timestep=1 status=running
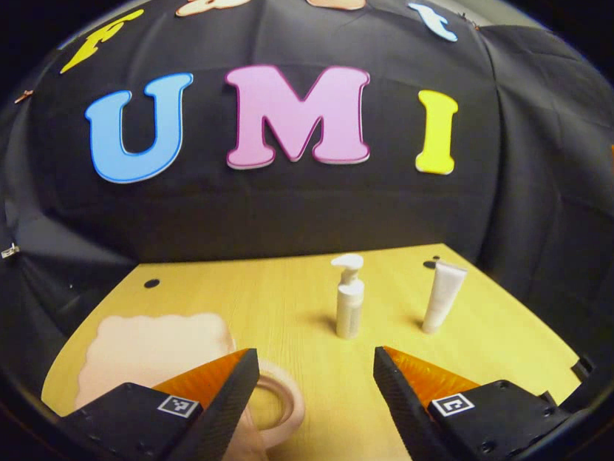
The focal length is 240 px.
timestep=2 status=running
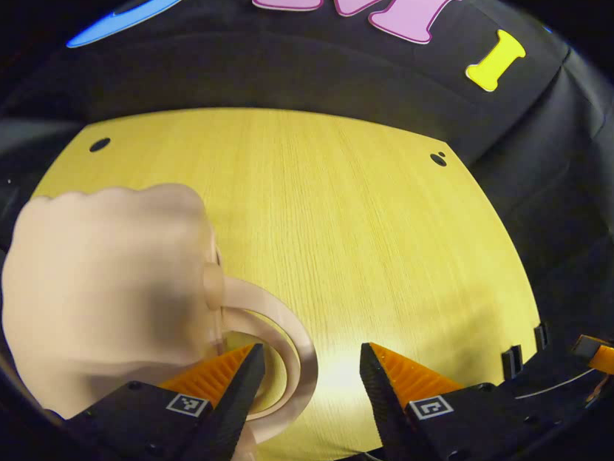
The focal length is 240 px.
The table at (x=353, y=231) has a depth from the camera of 33.1 cm.
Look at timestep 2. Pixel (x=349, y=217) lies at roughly 34.3 cm from the camera.
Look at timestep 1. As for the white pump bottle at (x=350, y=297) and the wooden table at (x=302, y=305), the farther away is the wooden table.
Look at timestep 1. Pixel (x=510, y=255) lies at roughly 69.3 cm from the camera.
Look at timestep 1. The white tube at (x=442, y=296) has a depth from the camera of 35.5 cm.
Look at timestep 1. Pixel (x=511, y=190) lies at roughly 64.8 cm from the camera.
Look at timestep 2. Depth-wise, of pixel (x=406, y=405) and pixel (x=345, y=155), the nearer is pixel (x=406, y=405).
